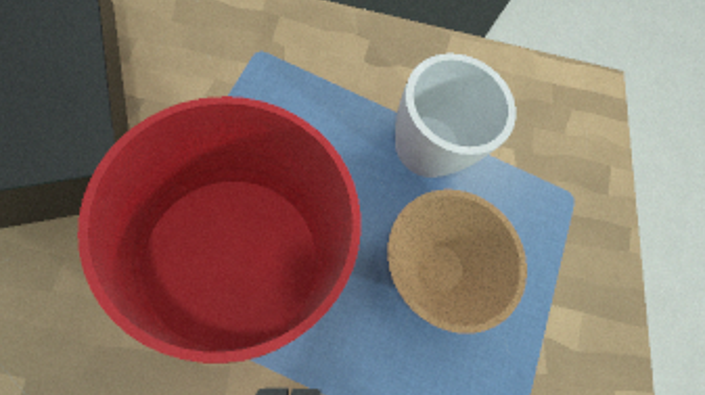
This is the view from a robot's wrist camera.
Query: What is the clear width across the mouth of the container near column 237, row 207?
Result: 12.0 cm
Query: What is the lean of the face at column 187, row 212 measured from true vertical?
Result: 89°
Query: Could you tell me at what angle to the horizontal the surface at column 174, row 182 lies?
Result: 84°
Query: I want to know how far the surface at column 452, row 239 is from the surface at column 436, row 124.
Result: 9.0 cm
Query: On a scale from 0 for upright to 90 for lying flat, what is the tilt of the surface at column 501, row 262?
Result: 38°
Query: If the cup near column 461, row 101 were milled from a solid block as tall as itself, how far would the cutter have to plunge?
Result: 6.2 cm
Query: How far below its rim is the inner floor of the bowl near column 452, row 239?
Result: 3.3 cm
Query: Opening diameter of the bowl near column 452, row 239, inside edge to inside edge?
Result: 8.2 cm
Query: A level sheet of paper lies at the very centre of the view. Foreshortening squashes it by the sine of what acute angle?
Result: 68°
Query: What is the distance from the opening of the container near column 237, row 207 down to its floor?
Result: 9.4 cm
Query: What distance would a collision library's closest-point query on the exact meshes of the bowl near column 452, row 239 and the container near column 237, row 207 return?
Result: 3.3 cm
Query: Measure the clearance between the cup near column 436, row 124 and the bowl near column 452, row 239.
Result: 1.4 cm
